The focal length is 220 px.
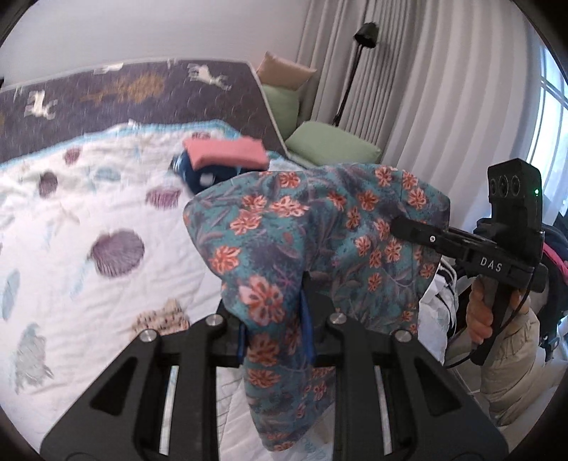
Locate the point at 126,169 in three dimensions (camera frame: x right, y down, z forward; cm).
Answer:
(-52.2, -19.2, 62.6)

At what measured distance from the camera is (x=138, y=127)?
2.370 ft

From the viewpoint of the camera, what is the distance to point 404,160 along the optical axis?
3.504 ft

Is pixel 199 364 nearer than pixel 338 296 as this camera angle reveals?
Yes

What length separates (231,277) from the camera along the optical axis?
9.0cm

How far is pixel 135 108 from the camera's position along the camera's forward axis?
2.483ft

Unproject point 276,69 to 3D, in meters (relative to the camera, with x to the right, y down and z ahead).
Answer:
(0.011, -0.999, 1.154)

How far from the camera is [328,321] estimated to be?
0.073 meters

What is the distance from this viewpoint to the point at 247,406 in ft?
0.555

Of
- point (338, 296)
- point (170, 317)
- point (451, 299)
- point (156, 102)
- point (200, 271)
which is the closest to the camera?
point (338, 296)

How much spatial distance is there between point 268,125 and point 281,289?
1.209m

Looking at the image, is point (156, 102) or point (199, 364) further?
point (156, 102)

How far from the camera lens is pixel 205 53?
1008 mm

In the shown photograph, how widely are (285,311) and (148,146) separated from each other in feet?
2.834

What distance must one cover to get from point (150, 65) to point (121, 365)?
4.488 feet

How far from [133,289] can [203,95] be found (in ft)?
3.469

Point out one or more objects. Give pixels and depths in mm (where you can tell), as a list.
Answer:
- bed [89, 213]: 351 mm
- floral garment [320, 227]

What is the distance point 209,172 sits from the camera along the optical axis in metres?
0.459
